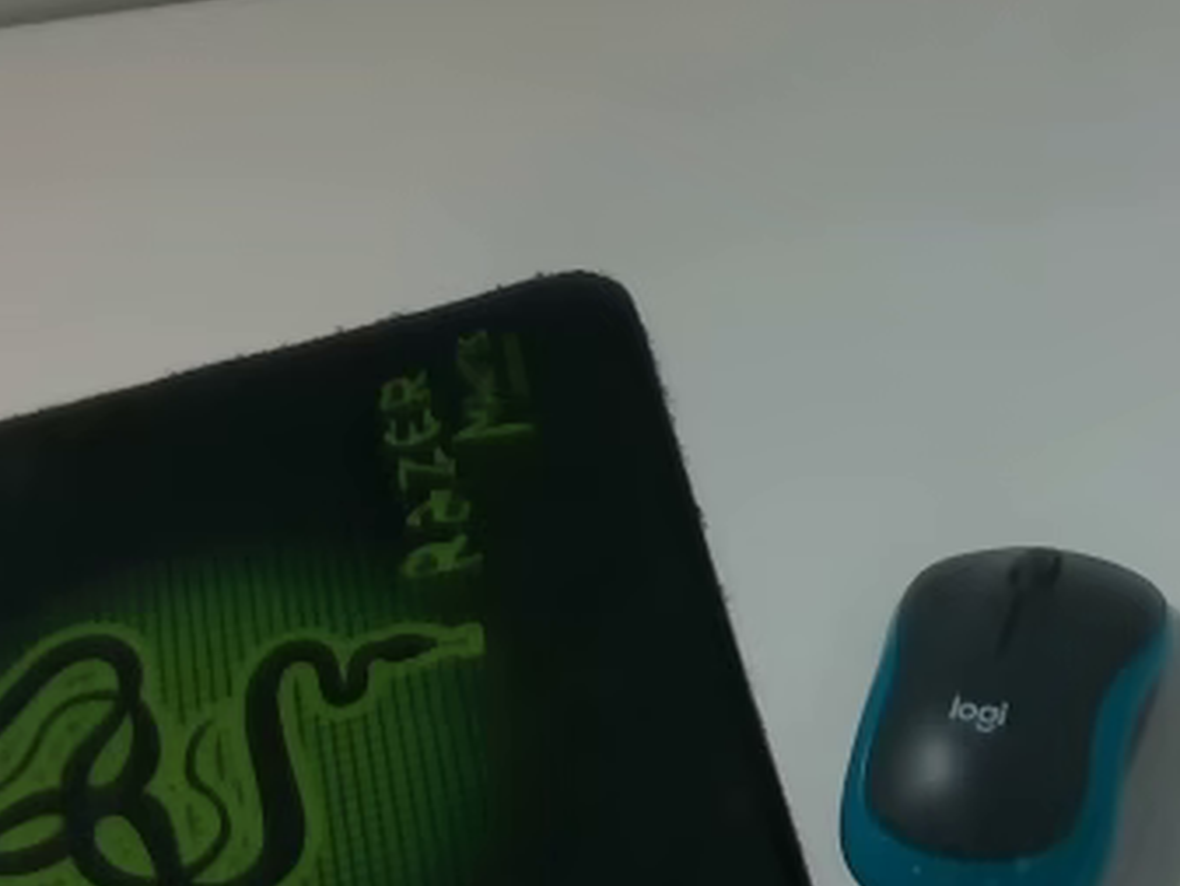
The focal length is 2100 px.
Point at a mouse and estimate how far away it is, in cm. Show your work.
Location: (1020, 667)
Edges: (865, 701), (1124, 776)
Size in pixels = √((1124 − 865)² + (776 − 701)²) = 270 px
Actual size ≈ 5.2 cm
Distance = focal length × actual size ÷ size in pixels = 2100 × 5.2 ÷ 270 = 40.4 cm
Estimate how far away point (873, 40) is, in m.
0.593
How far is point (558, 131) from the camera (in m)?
0.588
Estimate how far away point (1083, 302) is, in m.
0.517
